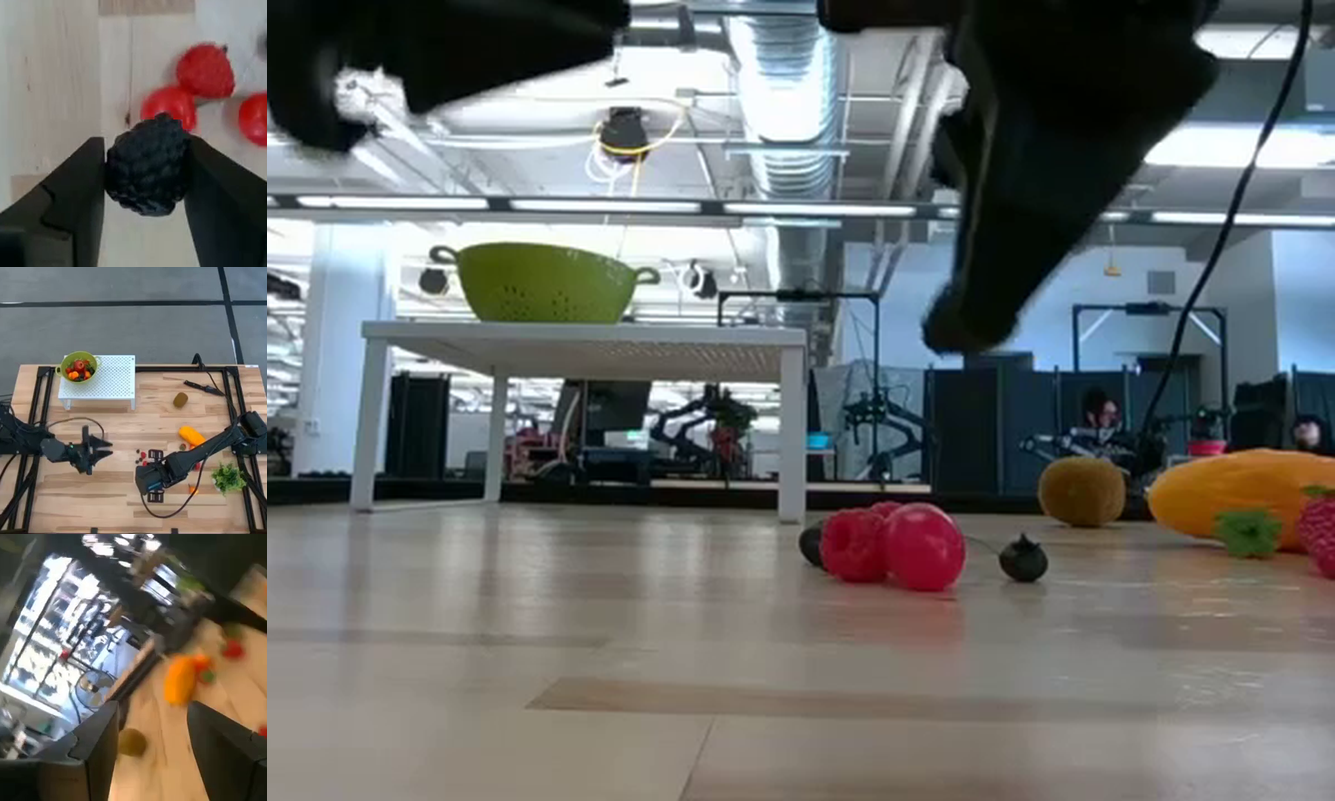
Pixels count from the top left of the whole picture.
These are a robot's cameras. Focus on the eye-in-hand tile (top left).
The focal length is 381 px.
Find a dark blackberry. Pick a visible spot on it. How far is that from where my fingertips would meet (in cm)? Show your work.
Where the fingertips would meet: at (147, 151), depth ≈ 10.9 cm
Dark blackberry: at (148, 164), depth ≈ 9.1 cm
Forward = object depth - fingertip depth = 9.1 - 10.9 = -1.8 cm
Right of the fingertips ≈ -0.2 cm
Down from the fingertips ≈ 0.0 cm
Total distance = sqrt(forward^2 + right^2 + down^2) = sqrt((-1.8)^2 + (-0.2)^2 + 0.0^2) = 1.8 cm
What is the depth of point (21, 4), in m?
0.177
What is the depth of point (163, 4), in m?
0.179
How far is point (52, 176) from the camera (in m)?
0.079
